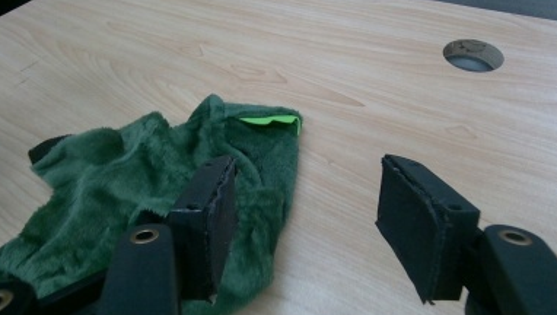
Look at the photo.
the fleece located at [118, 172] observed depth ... 0.20 metres
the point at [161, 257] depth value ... 0.06 metres
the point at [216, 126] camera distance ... 0.22 metres
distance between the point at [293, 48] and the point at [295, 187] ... 0.16 metres
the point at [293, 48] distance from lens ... 0.31 metres
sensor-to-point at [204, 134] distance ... 0.23 metres
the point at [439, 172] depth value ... 0.21 metres
